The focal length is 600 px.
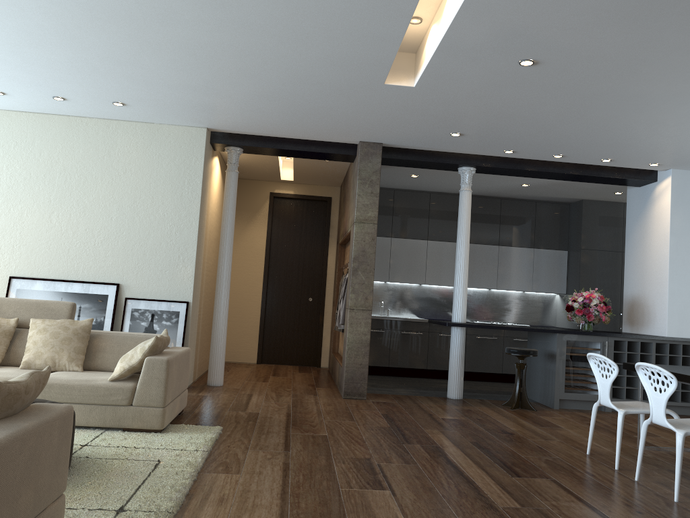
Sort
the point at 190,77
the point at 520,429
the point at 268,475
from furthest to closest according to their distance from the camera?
the point at 520,429
the point at 190,77
the point at 268,475

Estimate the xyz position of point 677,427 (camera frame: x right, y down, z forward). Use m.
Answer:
(2.18, 1.10, 3.92)

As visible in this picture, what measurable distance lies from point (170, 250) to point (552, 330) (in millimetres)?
4555

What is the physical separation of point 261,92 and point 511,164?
3.47 m

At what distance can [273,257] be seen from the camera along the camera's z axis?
9.87 m

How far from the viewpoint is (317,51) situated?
4.58 meters

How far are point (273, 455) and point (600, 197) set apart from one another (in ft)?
23.9

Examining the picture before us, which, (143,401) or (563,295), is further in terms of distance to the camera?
(563,295)

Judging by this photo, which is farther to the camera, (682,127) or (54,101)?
(54,101)

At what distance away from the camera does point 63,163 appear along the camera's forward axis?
674cm

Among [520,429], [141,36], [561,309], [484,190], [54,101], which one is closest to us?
[141,36]

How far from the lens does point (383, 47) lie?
14.5ft

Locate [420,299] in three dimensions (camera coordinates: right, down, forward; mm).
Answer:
(1278, 687, 10076)

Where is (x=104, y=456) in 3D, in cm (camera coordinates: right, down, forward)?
(-153, 126, 382)

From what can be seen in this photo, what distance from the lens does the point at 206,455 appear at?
158 inches

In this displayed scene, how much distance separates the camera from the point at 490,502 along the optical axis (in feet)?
11.4

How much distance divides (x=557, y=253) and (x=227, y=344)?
5634 millimetres

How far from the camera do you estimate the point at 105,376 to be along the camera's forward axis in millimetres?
4723

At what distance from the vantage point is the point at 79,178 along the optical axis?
674cm

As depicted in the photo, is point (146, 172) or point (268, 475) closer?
point (268, 475)

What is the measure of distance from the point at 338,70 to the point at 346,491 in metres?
3.24

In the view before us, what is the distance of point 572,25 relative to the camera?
3.89 meters

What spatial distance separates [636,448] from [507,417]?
54.0 inches
